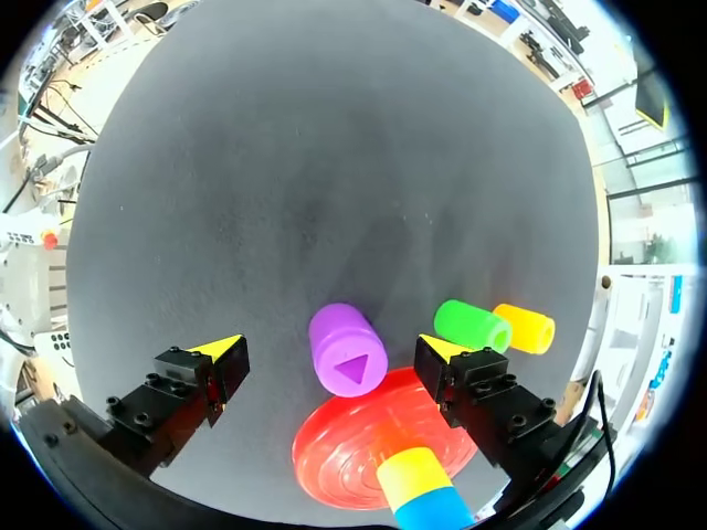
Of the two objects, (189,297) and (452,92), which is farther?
(452,92)

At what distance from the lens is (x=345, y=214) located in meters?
0.139

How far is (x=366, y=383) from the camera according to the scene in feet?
0.281

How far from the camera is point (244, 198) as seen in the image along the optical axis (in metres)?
0.132

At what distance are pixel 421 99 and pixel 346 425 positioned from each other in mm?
239

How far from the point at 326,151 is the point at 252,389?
0.539ft

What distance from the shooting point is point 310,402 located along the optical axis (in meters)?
0.136

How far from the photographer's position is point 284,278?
135 mm

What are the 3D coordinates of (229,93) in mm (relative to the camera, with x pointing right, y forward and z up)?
(-84, 130, 125)

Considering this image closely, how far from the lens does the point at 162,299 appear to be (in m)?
0.125

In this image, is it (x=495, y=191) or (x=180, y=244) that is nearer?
(x=180, y=244)

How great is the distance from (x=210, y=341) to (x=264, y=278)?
0.192 ft

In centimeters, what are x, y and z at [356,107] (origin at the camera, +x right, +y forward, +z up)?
(1.1, 14.1, 10.7)

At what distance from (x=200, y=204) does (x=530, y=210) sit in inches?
10.53

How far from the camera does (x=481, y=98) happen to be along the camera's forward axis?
0.155 m

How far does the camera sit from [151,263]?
124 mm

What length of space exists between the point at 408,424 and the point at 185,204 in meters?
0.207

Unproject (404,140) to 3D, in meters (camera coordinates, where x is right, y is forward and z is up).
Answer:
(0.045, 0.144, 0.082)

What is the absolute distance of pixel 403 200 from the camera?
0.472ft

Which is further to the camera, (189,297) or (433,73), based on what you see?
(433,73)

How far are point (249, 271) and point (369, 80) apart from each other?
0.545 feet
